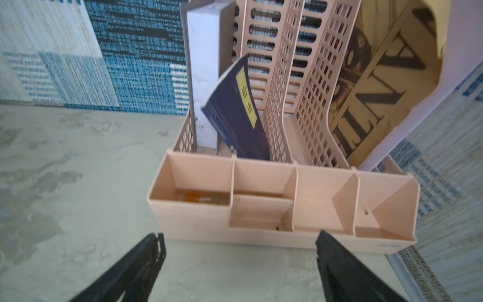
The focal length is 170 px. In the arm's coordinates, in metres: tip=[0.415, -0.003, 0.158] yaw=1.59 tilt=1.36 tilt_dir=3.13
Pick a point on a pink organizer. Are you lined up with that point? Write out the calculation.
Pink organizer: at (196, 217)
Going straight down, the gripper lands: below the image
Error right in the image ≈ -0.039 m
Error up in the image ≈ 0.058 m
Image right, in the arm's axes = (cos(yaw), sin(yaw)) = (cos(1.59), sin(1.59)) = (-0.019, 1.000)
Image up, in the arm's axes = (-sin(yaw), cos(yaw)) = (-1.000, -0.019)
Move = error right × image right + error up × image up = -0.039 × (-0.019, 1.000) + 0.058 × (-1.000, -0.019) = (-0.057, -0.040) m
Goal = tip + move = (0.415, -0.003) + (-0.057, -0.040) = (0.358, -0.043) m
Distance to move = √((-0.057)² + (-0.040)²) = 0.070 m
Lined up (within 0.02 m)? 0.070 ≥ 0.02, so no
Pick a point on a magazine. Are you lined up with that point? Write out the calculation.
Magazine: at (378, 99)
Going straight down, the gripper lands: below the image
Error right in the image ≈ 0.174 m
Error up in the image ≈ 0.165 m
Image right, in the arm's axes = (cos(yaw), sin(yaw)) = (cos(1.59), sin(1.59)) = (-0.019, 1.000)
Image up, in the arm's axes = (-sin(yaw), cos(yaw)) = (-1.000, -0.019)
Move = error right × image right + error up × image up = 0.174 × (-0.019, 1.000) + 0.165 × (-1.000, -0.019) = (-0.168, 0.171) m
Goal = tip + move = (0.415, -0.003) + (-0.168, 0.171) = (0.247, 0.168) m
Distance to move = √((-0.168)² + 0.171²) = 0.240 m
Lined up (within 0.02 m)? 0.240 ≥ 0.02, so no
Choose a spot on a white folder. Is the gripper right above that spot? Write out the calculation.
White folder: at (203, 65)
Going straight down, the gripper lands: below the image
Error right in the image ≈ -0.059 m
Error up in the image ≈ 0.223 m
Image right, in the arm's axes = (cos(yaw), sin(yaw)) = (cos(1.59), sin(1.59)) = (-0.019, 1.000)
Image up, in the arm's axes = (-sin(yaw), cos(yaw)) = (-1.000, -0.019)
Move = error right × image right + error up × image up = -0.059 × (-0.019, 1.000) + 0.223 × (-1.000, -0.019) = (-0.222, -0.063) m
Goal = tip + move = (0.415, -0.003) + (-0.222, -0.063) = (0.193, -0.066) m
Distance to move = √((-0.222)² + (-0.063)²) = 0.231 m
Lined up (within 0.02 m)? 0.231 ≥ 0.02, so no
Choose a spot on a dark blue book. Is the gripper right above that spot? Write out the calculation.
Dark blue book: at (235, 112)
Going straight down, the gripper lands: below the image
Error right in the image ≈ -0.005 m
Error up in the image ≈ 0.172 m
Image right, in the arm's axes = (cos(yaw), sin(yaw)) = (cos(1.59), sin(1.59)) = (-0.019, 1.000)
Image up, in the arm's axes = (-sin(yaw), cos(yaw)) = (-1.000, -0.019)
Move = error right × image right + error up × image up = -0.005 × (-0.019, 1.000) + 0.172 × (-1.000, -0.019) = (-0.172, -0.008) m
Goal = tip + move = (0.415, -0.003) + (-0.172, -0.008) = (0.243, -0.011) m
Distance to move = √((-0.172)² + (-0.008)²) = 0.172 m
Lined up (within 0.02 m)? 0.172 ≥ 0.02, so no
